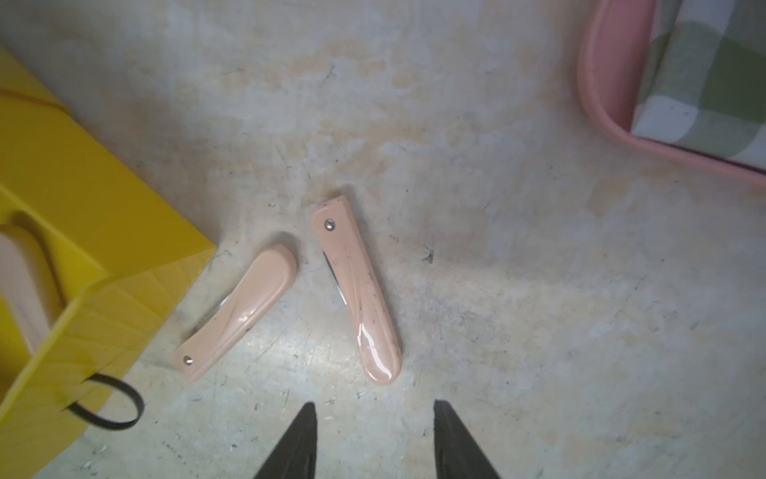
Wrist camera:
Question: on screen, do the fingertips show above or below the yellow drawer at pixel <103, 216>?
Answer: below

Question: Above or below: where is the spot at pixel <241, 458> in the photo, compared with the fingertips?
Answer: below

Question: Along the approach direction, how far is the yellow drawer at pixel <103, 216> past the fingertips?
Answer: 4.3 cm

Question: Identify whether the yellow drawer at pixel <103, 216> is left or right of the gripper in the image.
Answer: left

